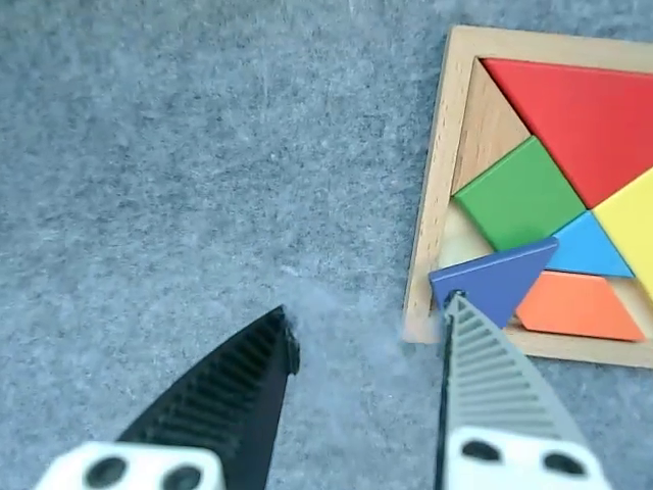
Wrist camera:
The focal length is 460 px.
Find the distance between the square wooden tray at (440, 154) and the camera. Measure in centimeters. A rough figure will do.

roughly 17cm

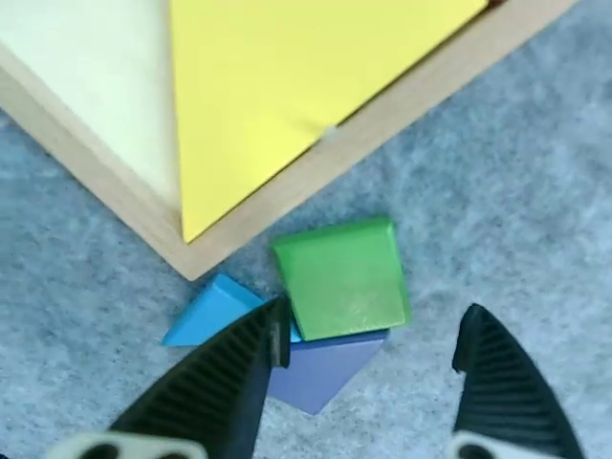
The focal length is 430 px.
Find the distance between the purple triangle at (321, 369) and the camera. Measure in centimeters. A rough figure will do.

roughly 14cm

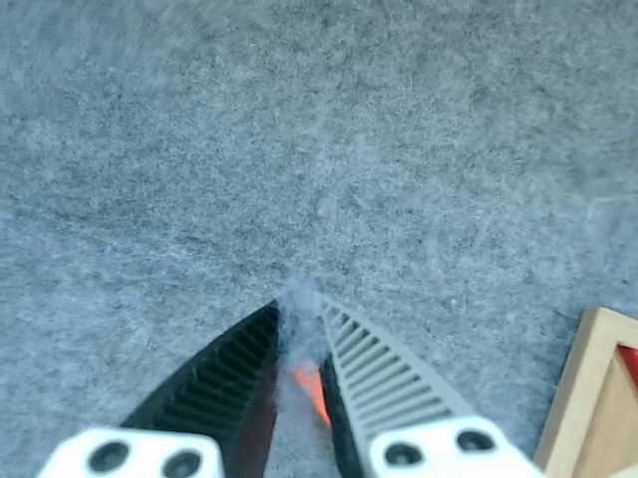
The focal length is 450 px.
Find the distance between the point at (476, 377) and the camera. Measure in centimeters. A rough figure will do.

roughly 16cm

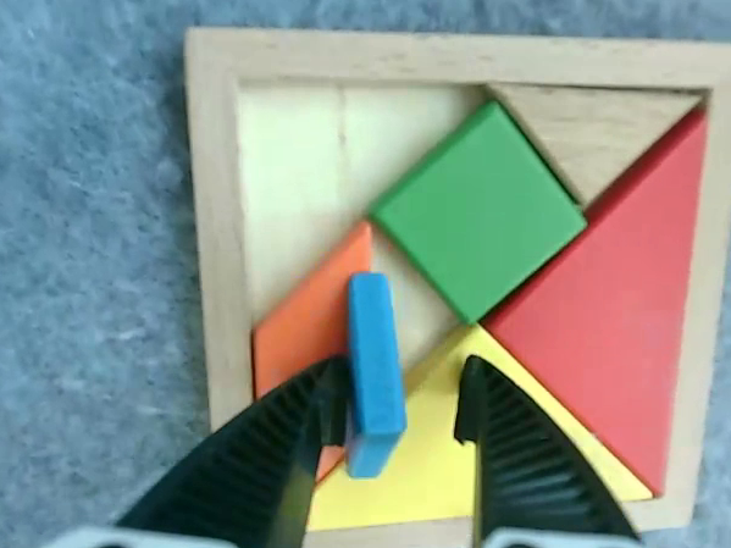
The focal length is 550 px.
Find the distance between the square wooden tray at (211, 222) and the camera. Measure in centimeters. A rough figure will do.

roughly 11cm

